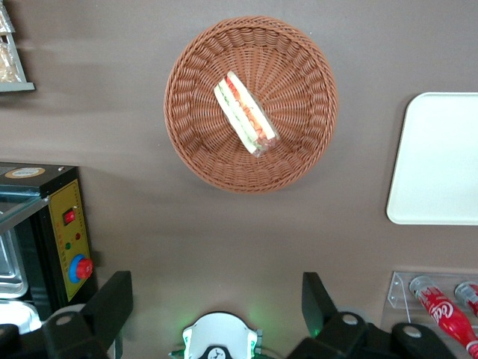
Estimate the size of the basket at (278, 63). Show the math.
Actual size ≈ 28.7 cm
Edge pixels: (250, 16), (250, 192)
Size in pixels = 192 - 16 = 176 px
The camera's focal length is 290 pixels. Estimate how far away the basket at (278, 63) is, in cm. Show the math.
Depth = focal length · actual size / size in pixels = 290 · 28.7 / 176 = 47.3 cm
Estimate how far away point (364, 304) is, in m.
0.703
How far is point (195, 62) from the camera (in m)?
0.479
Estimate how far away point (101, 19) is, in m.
0.494
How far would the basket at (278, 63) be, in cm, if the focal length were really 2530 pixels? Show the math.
Depth = focal length · actual size / size in pixels = 2530 · 28.7 / 176 = 412.6 cm
